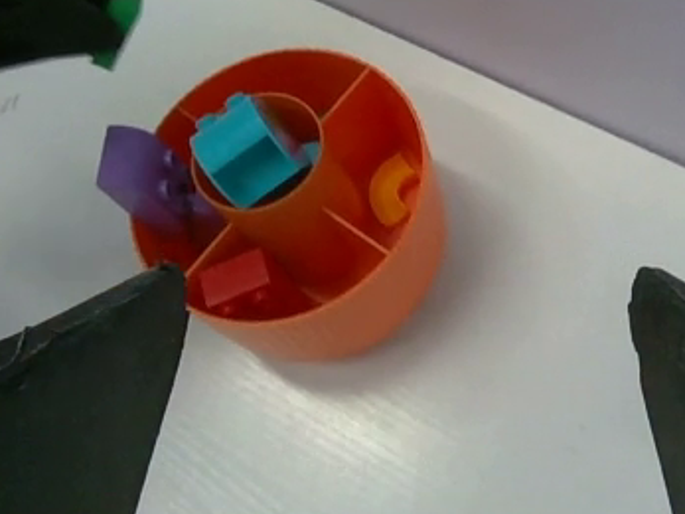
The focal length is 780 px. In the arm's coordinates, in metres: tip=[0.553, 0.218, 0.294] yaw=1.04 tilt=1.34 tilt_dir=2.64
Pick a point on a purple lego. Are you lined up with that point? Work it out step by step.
Purple lego: at (143, 172)
Going straight down, the gripper lands at: (483, 463)
Gap right in the image ≈ -0.146 m
Gap up in the image ≈ 0.113 m
Image right, in the arm's axes = (cos(yaw), sin(yaw)) = (cos(1.04), sin(1.04)) = (0.506, 0.862)
Image up, in the arm's axes = (-sin(yaw), cos(yaw)) = (-0.862, 0.506)
Move = gap right × image right + gap up × image up = -0.146 × (0.506, 0.862) + 0.113 × (-0.862, 0.506) = (-0.171, -0.069) m
Goal = tip + move = (0.553, 0.218) + (-0.171, -0.069) = (0.382, 0.149) m
Distance to move = √((-0.171)² + (-0.069)²) = 0.184 m
Lined up (within 0.02 m)? 0.184 ≥ 0.02, so no
